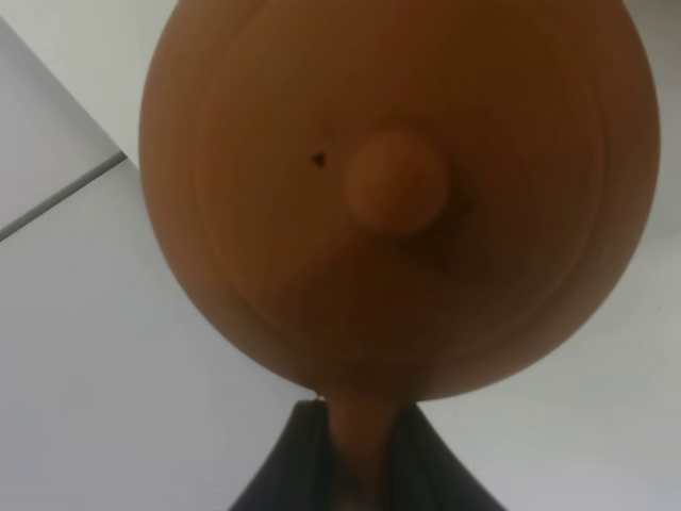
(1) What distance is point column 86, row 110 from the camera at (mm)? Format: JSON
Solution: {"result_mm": 288}
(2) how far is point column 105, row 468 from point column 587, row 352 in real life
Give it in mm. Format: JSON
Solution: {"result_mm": 217}
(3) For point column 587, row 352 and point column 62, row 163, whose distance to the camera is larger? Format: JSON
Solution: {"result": "point column 62, row 163"}
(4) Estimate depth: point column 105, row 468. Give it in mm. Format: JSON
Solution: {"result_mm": 301}
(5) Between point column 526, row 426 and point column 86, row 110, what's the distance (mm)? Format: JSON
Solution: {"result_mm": 235}
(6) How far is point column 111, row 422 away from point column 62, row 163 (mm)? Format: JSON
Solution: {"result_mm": 120}
